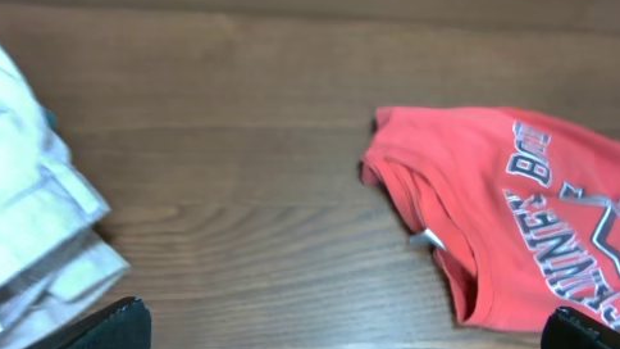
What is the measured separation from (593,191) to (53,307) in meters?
0.470

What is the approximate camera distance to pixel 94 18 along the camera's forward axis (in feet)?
1.631

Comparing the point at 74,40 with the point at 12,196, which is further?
the point at 74,40

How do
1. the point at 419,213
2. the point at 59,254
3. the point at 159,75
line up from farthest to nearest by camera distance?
the point at 159,75, the point at 419,213, the point at 59,254

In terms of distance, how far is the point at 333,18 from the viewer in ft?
1.671

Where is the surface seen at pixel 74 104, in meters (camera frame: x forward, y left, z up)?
(0.437, 0.233, 0.070)

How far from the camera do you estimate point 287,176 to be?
40.1 centimetres

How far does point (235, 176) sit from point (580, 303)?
0.322 meters

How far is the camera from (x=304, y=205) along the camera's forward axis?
0.386m

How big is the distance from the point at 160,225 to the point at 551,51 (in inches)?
19.27

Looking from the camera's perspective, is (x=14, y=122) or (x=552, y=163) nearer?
(x=14, y=122)

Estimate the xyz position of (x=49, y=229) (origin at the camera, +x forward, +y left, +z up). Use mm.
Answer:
(290, 171, -36)

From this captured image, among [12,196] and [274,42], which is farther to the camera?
[274,42]

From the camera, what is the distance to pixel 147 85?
1.482 feet

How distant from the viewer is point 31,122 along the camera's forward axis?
31.0 centimetres

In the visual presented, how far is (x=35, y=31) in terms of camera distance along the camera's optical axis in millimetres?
485

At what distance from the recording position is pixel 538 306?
0.326m

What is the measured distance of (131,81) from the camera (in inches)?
17.83

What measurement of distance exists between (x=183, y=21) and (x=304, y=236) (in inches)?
11.87

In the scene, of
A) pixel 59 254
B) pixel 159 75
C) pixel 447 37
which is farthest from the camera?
pixel 447 37

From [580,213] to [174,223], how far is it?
0.361 meters

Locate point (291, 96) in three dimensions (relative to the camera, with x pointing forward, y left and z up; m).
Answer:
(0.449, 0.019, 0.083)

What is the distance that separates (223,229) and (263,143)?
0.095m
